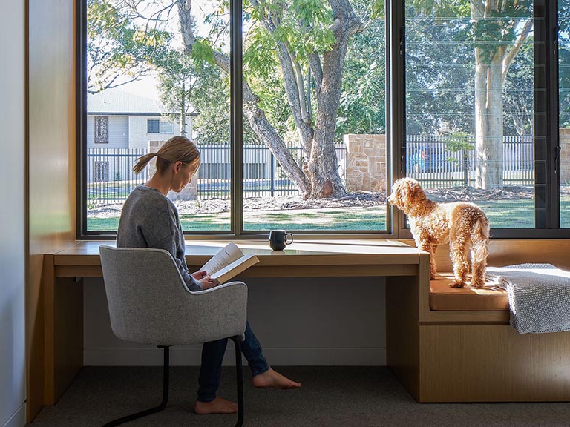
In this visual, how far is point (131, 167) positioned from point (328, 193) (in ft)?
3.75

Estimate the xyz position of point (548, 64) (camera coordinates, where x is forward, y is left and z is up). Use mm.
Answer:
(3687, -1505, 855)

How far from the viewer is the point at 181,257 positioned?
8.68ft

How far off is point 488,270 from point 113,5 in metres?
2.53

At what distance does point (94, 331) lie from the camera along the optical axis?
3588mm

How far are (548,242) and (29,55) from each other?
9.26ft

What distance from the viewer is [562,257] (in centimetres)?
356

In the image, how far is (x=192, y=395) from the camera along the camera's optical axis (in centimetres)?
314

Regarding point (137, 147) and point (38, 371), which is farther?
point (137, 147)

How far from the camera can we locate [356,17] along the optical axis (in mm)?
3722

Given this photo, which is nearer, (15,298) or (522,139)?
(15,298)

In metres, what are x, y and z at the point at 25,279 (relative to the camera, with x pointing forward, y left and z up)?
(2.72, 1.10, -0.28)

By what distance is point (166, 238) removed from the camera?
2.50 m

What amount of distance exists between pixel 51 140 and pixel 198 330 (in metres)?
1.30

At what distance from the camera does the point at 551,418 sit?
2799 millimetres

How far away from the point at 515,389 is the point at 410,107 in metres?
1.62

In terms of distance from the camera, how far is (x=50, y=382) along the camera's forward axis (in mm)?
2957

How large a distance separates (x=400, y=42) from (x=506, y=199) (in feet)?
3.56

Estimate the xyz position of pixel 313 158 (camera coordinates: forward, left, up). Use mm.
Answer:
(3749, -166, 322)

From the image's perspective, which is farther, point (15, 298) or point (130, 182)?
point (130, 182)

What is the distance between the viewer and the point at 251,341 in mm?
3035
